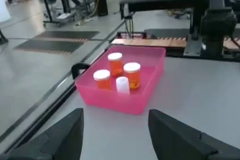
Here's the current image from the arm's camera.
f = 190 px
hand lateral shift for the pink bin near (x=136, y=96): Right 6.8 cm.
the pink bin near (x=136, y=96) approach depth from the gripper tips: 28.2 cm.
